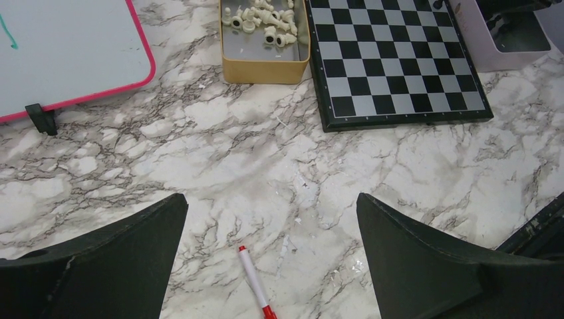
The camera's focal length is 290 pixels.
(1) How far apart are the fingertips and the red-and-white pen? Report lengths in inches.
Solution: Approximately 8.4 inches
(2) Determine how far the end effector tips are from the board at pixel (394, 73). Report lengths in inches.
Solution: Approximately 14.8 inches
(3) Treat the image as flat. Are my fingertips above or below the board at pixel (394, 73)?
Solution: Below
